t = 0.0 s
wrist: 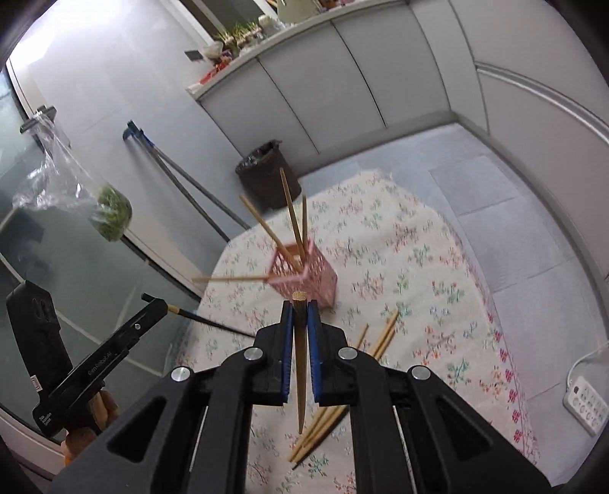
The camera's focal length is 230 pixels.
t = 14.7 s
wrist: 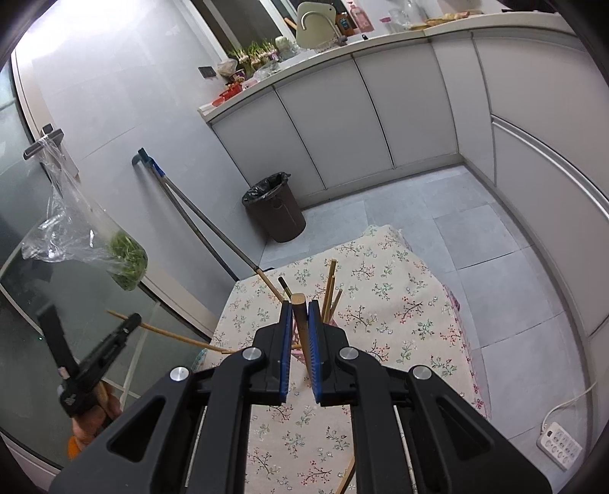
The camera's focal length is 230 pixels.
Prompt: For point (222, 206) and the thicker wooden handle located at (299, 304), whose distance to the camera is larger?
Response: Point (222, 206)

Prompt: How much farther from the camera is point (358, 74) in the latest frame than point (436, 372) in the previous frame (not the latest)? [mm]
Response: 594 millimeters

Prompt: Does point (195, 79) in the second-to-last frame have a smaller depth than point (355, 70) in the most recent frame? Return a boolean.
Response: False

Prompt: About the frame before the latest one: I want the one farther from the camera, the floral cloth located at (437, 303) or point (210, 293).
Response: Point (210, 293)

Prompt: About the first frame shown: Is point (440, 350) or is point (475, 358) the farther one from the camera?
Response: Point (440, 350)

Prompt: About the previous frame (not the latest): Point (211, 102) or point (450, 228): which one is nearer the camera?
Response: Point (450, 228)

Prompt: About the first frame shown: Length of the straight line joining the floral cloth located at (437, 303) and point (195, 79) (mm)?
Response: 1537 millimeters

